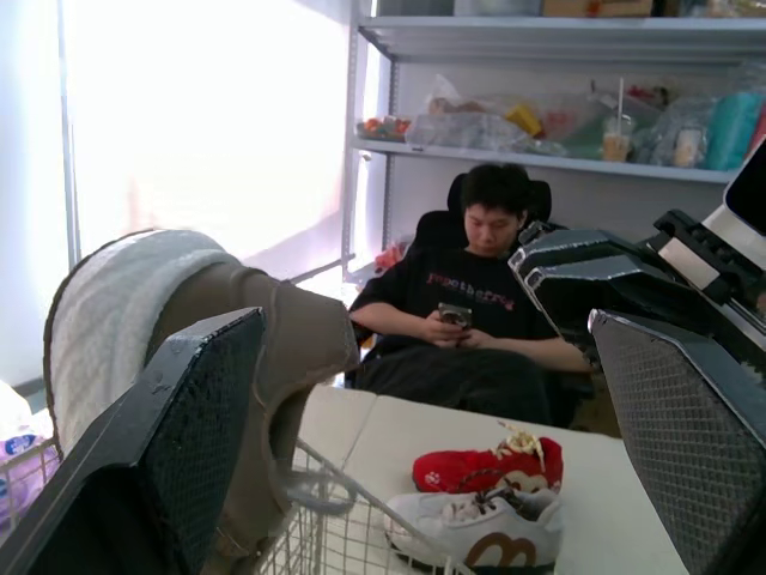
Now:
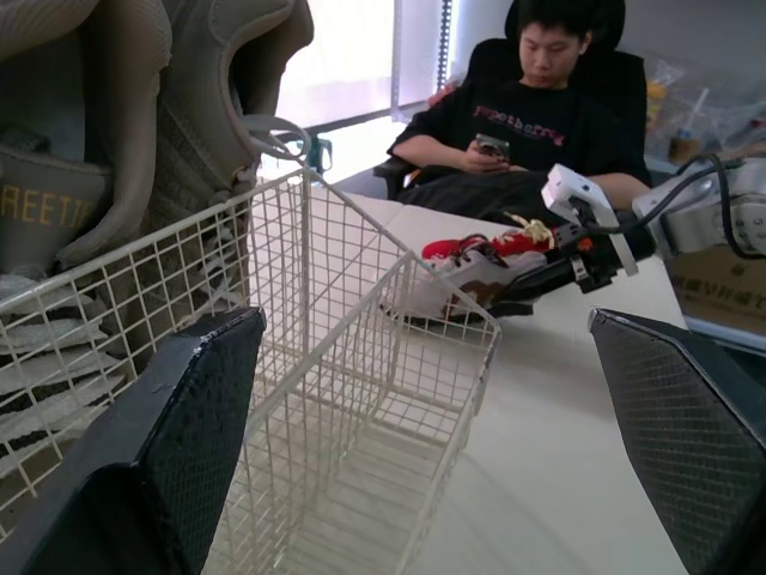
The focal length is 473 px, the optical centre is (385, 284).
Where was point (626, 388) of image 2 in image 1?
on the gripper
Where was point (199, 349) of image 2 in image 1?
on the gripper
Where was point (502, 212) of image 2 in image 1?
[474, 400]
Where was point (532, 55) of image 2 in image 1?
[477, 230]
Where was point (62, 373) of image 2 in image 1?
out of view
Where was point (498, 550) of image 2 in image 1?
out of view
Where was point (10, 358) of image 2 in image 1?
out of view
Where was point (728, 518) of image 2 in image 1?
on the gripper
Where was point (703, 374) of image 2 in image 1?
on the gripper
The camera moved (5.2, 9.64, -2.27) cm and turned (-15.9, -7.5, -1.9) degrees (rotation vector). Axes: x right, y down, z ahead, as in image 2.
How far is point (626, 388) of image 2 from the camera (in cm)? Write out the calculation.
In image 1: it moves with the camera, so can't triangulate
Depth by eye ≈ 8.9 cm
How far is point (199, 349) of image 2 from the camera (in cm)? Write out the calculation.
In image 1: it moves with the camera, so can't triangulate
Depth by eye ≈ 7.2 cm
